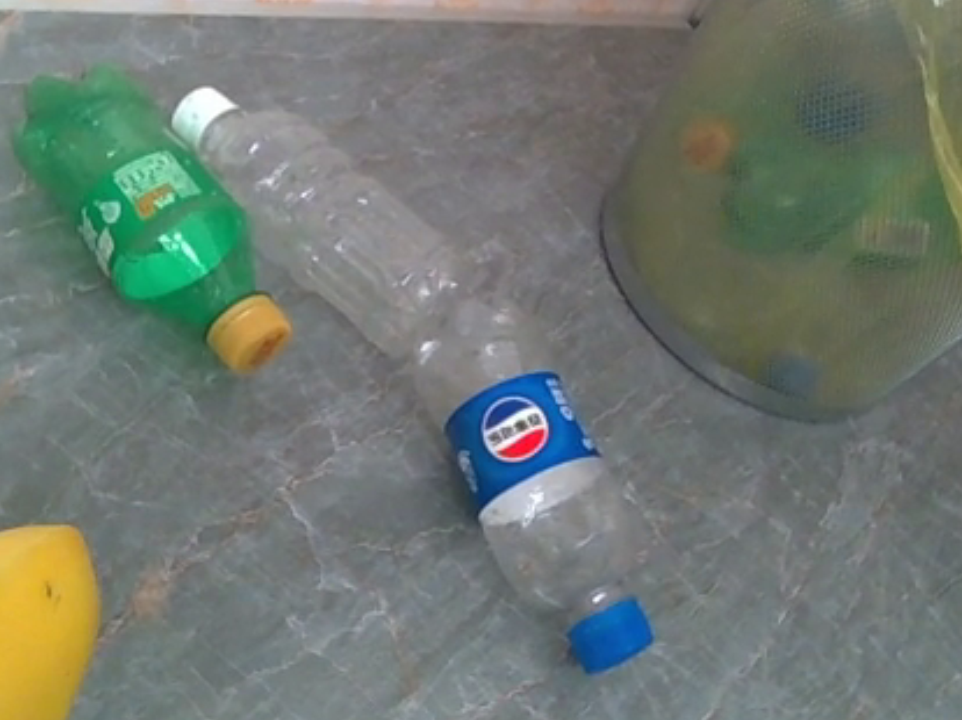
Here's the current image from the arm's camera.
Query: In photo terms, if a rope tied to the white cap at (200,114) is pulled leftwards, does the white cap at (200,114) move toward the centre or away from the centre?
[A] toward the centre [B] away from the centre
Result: B
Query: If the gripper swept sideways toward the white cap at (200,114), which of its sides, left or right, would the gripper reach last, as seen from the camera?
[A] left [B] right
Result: A
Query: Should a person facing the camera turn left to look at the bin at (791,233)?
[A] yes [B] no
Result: A
